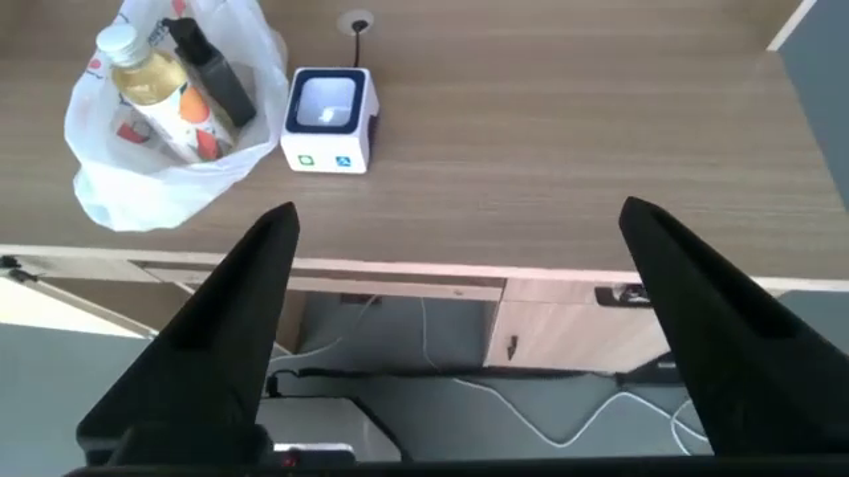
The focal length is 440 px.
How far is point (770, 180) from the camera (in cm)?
48.0
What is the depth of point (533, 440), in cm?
101.5
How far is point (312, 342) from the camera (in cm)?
115.1
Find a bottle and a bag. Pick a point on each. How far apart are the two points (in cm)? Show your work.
Bottle: pixel (151, 80), depth: about 42.2 cm
Bag: pixel (139, 190), depth: about 42.5 cm
Offset across the image: about 10.8 cm
Depth offset = 42.5 - 42.2 = 0.3 cm
Distance = sqrt(offset across the image^2 + depth offset^2) = sqrt(10.8^2 + 0.3^2) = 10.8 cm
